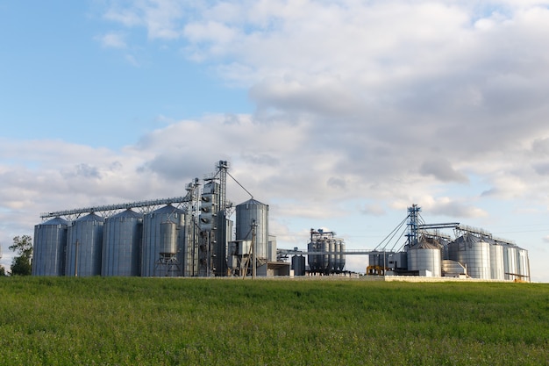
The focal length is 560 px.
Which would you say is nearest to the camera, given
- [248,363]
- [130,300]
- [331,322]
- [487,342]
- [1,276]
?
[248,363]

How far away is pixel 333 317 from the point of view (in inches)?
1163

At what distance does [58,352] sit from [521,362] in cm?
1526

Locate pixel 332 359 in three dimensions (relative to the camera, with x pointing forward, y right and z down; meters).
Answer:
(17.78, 1.84, 5.56)

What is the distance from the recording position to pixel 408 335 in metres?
23.5

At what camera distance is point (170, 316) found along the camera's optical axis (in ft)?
90.5

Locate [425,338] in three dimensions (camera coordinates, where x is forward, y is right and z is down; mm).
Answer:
(22906, 6142, 6302)

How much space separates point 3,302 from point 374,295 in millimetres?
24866

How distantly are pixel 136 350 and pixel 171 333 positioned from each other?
3166 mm

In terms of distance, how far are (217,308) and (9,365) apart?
1735 centimetres

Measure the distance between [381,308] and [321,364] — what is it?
748 inches

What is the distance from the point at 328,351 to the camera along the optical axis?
1912 cm

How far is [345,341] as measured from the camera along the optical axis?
838 inches

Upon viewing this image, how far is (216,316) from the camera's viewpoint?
29.4m

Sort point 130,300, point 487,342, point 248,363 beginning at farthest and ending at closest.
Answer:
point 130,300, point 487,342, point 248,363

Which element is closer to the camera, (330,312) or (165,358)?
(165,358)

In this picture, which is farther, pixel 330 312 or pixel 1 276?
pixel 1 276

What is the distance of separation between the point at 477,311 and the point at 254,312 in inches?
512

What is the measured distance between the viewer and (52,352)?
62.8 ft

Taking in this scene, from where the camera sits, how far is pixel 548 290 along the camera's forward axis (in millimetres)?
60250

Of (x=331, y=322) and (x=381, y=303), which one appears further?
(x=381, y=303)

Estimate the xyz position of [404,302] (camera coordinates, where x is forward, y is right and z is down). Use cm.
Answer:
(3803, 878, 804)

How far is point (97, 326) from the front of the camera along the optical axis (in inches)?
942
